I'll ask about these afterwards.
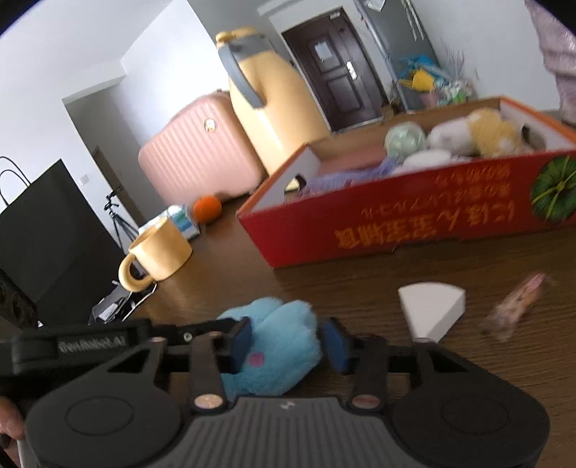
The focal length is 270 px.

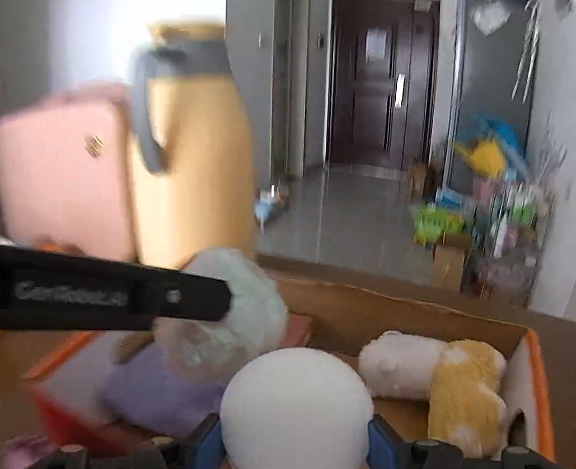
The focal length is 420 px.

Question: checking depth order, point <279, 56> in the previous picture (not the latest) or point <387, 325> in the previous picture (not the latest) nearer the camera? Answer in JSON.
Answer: {"result": "point <387, 325> in the previous picture (not the latest)"}

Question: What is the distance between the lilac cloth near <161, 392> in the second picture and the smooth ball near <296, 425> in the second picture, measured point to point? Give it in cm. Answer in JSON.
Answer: {"result_cm": 20.0}

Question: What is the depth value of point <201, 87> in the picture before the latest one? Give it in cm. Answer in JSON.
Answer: {"result_cm": 235.0}

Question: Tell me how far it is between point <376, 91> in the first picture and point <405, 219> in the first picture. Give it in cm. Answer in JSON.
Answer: {"result_cm": 458.8}

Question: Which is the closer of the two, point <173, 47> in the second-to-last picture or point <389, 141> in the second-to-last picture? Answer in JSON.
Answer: {"result": "point <389, 141> in the second-to-last picture"}

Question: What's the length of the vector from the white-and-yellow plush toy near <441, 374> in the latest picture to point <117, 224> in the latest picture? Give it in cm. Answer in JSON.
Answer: {"result_cm": 42.1}

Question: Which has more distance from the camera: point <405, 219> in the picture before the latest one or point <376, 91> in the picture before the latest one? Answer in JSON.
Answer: {"result": "point <376, 91> in the picture before the latest one"}

